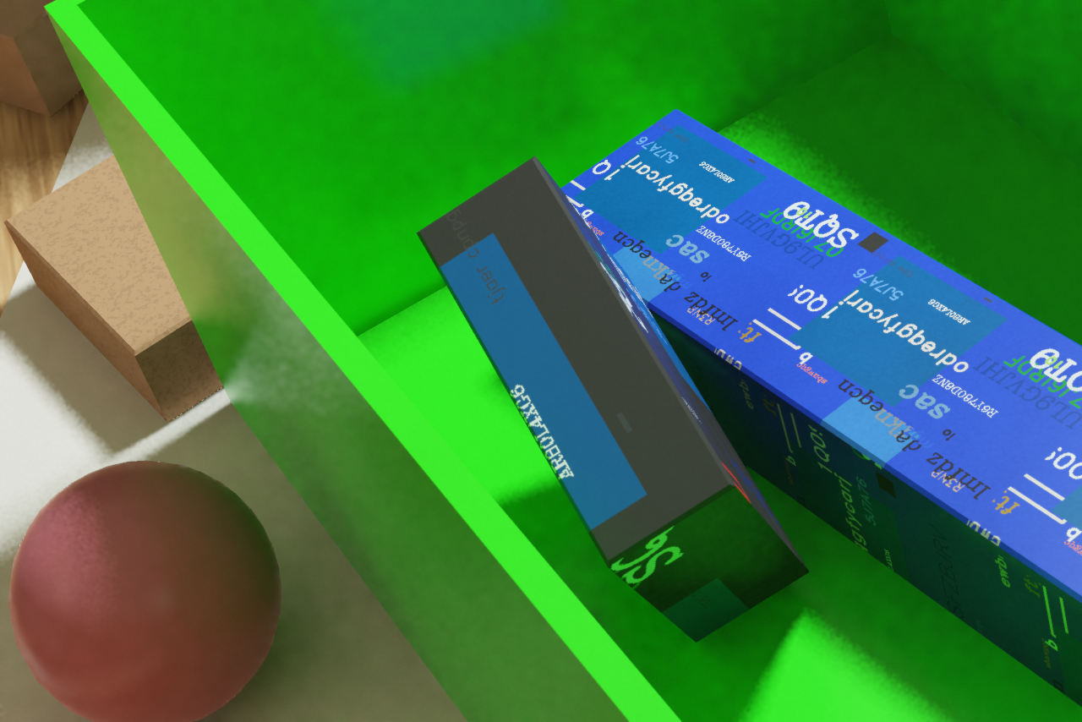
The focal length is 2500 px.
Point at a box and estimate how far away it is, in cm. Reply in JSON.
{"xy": [610, 404], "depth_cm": 45.9}
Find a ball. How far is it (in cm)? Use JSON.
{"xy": [144, 594], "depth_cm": 49.9}
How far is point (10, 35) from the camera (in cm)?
70.5
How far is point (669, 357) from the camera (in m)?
0.498
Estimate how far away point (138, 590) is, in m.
0.499
